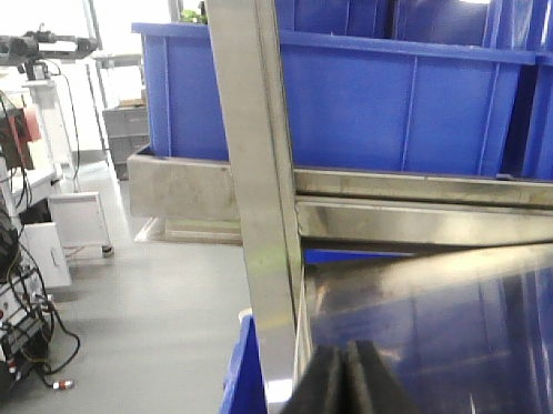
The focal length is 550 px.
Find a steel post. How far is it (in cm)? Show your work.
Position in the image: (260, 168)
Edges: (237, 202), (294, 195)
Size in the image = √((294 - 237)² + (202 - 195)²) = 57 px
Real size ≈ 6.5 cm
Depth = focal length × real size / size in the image = 550 × 6.5 / 57 = 62.7 cm
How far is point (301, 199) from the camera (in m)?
0.64
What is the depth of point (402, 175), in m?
0.64
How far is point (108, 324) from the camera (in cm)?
223.0
